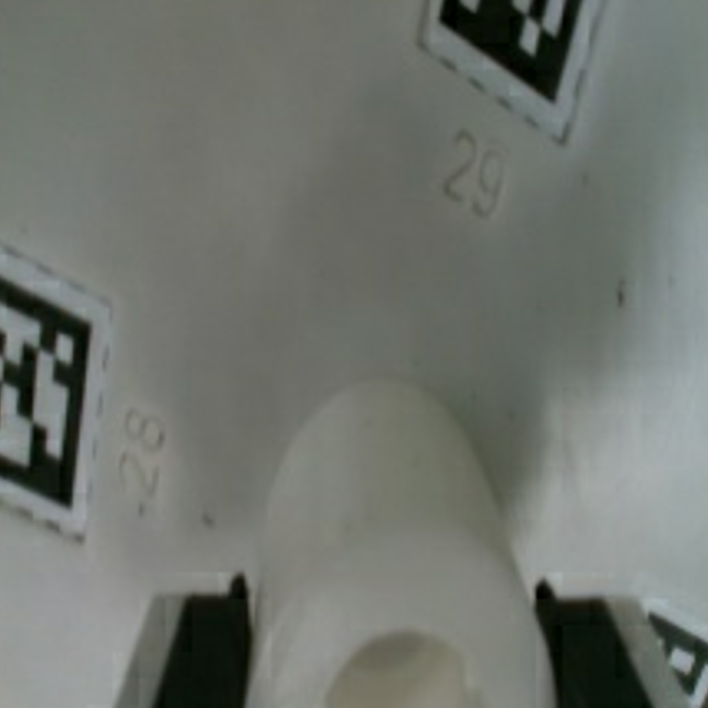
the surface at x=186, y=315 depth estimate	3 inches
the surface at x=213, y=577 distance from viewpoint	4 inches
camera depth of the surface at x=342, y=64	3 inches
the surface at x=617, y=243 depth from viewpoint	3 inches
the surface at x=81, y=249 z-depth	3 inches
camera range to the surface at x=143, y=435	3 inches
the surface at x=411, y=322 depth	3 inches
